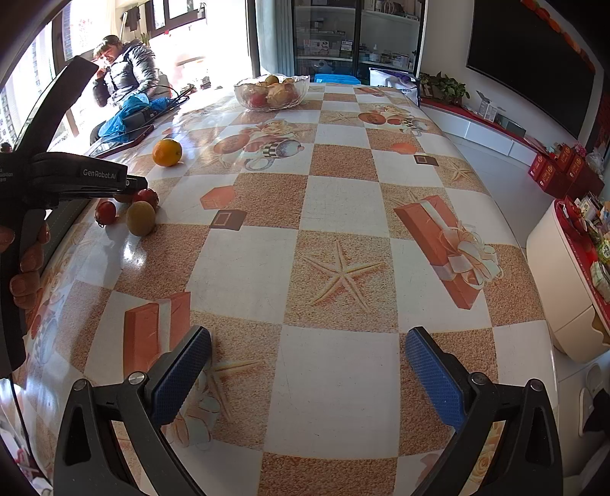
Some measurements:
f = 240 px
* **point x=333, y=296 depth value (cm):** 12.7
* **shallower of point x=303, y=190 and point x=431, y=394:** point x=431, y=394
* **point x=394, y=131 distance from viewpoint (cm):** 25.9
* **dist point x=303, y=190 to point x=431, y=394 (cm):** 16.1
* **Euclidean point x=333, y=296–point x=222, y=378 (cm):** 7.2
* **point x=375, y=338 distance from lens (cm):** 11.2
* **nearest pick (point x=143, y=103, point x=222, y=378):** point x=222, y=378
